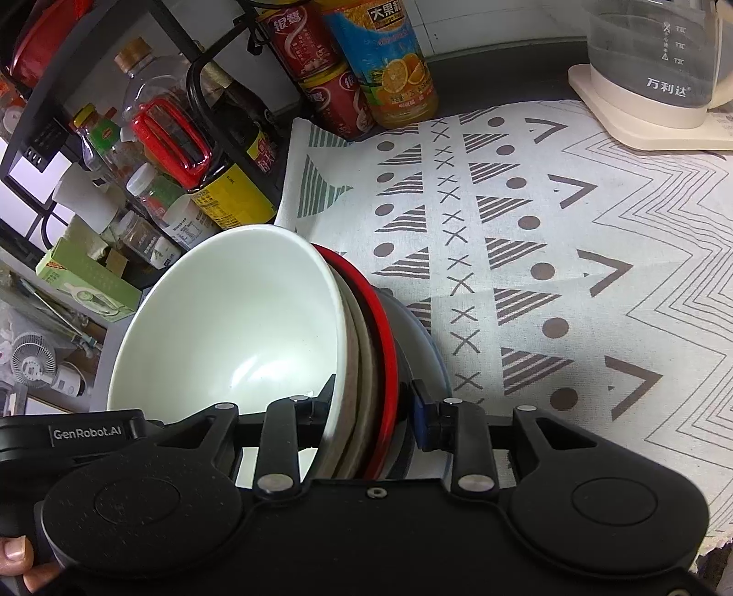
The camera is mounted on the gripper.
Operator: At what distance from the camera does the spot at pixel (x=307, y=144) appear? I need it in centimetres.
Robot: 31.1 centimetres.
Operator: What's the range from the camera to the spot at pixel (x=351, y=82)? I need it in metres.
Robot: 0.319 metres.
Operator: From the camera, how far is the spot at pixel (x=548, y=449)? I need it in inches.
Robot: 2.5 inches.
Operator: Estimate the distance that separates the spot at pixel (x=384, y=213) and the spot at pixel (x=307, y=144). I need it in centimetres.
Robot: 11.1 centimetres.
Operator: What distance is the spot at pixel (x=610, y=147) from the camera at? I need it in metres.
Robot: 0.235 metres.
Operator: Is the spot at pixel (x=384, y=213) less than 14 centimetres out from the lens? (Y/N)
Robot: N.
